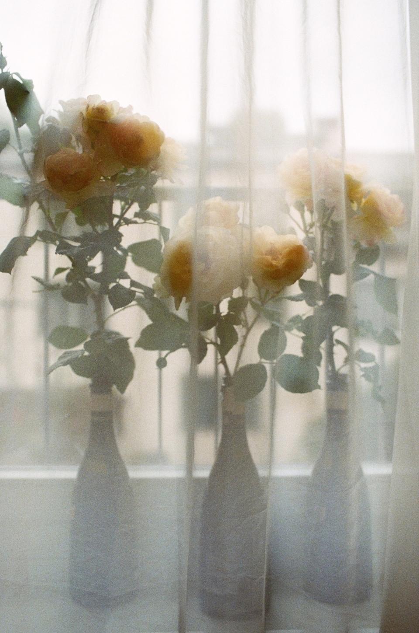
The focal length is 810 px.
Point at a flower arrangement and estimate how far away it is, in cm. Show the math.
Location: (327, 238)
Edges: (333, 378), (338, 160)
Span in the image = √((338 - 333)² + (378 - 160)²) = 218 px
Physical span ≈ 29.4 cm
Distance from the camera = focal length · physical span / span in the image = 810 · 29.4 / 218 = 109.2 cm
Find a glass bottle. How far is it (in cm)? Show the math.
Location: (232, 525)
Edges: (232, 391), (232, 618)
Span in the image = 618 - 391 = 227 px
Physical span ≈ 30.0 cm
Distance from the camera = focal length · physical span / span in the image = 810 · 30.0 / 227 = 107.0 cm
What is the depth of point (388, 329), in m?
1.115
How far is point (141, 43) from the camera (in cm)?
110.3
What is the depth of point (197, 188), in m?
1.086
